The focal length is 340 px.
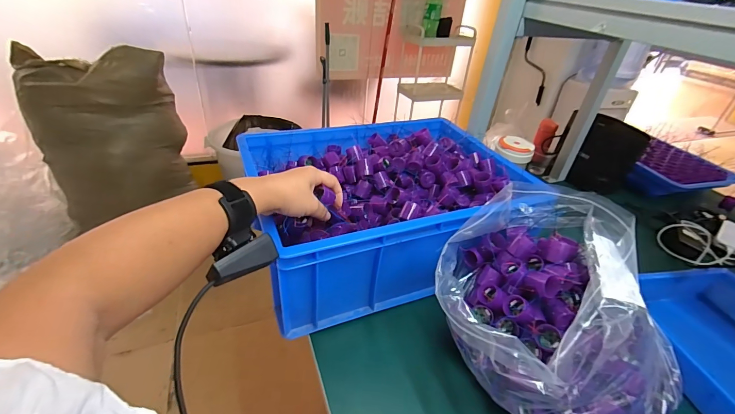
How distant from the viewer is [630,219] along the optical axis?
421 mm

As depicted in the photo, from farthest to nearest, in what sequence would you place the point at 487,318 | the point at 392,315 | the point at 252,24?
the point at 252,24 → the point at 392,315 → the point at 487,318

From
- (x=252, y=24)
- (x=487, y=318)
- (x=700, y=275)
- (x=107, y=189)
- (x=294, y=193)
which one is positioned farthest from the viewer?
(x=252, y=24)

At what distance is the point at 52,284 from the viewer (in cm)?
21.2

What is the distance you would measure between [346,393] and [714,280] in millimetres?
703

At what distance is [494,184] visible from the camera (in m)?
0.61

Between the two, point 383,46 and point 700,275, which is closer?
point 700,275

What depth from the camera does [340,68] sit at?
2.06 m

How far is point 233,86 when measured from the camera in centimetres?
199.6

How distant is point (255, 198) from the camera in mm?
373

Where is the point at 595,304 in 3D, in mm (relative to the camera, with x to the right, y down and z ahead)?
(254, 108, 377)

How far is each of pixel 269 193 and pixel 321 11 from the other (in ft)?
6.06

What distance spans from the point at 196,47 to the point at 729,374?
2190 mm

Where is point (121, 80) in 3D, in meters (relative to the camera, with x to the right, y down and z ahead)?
(-0.993, -0.509, 1.364)

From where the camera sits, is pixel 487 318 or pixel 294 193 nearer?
pixel 294 193

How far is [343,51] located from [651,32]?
1.75 metres

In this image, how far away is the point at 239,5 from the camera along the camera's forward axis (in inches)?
73.83

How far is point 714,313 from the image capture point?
60.5 cm

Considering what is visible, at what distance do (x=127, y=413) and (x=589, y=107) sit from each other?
3.362 feet

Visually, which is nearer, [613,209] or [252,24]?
[613,209]

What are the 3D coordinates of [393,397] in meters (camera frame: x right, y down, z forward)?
(0.034, 0.249, 0.442)

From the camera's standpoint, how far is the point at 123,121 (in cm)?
140.5

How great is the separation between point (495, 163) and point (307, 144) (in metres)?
0.37
